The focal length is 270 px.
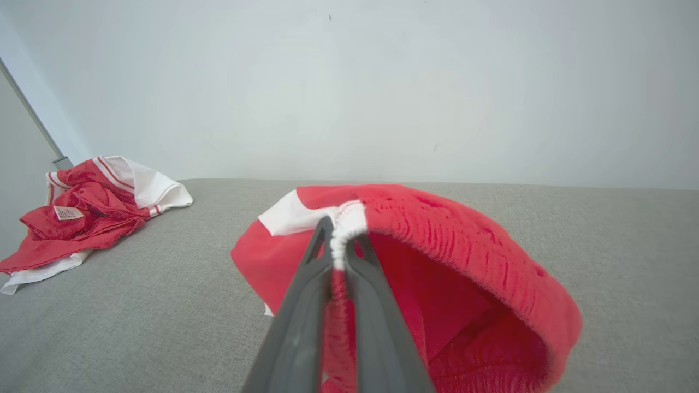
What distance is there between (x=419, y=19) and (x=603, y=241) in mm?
383

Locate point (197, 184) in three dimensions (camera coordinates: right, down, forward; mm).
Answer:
(-288, -20, 512)

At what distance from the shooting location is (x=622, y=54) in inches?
13.86

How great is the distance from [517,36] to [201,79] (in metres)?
0.620

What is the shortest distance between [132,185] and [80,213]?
0.256 ft

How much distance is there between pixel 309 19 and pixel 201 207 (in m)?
0.368

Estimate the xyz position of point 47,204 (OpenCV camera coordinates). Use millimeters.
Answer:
(-457, 15, 388)

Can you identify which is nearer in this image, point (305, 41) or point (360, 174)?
point (305, 41)

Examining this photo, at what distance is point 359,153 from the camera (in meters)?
0.564

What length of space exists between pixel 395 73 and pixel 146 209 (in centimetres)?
46.0

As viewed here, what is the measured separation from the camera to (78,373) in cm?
20.8

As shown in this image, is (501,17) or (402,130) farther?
(402,130)

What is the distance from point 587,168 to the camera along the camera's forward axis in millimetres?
438

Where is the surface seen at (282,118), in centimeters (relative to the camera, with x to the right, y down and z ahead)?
(-14.2, -16.5, 58.3)

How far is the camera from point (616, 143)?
0.406 meters

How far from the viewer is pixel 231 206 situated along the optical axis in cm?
39.6

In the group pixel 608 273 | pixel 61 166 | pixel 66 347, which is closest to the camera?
pixel 608 273

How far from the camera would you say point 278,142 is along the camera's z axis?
0.615 meters

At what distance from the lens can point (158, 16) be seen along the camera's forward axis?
1.841 feet

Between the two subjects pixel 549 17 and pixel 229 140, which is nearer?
pixel 549 17

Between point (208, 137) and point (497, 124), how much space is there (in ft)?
2.127

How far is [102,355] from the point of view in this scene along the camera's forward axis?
21.7cm

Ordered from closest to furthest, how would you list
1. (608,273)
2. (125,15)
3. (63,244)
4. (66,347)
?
(608,273), (66,347), (63,244), (125,15)
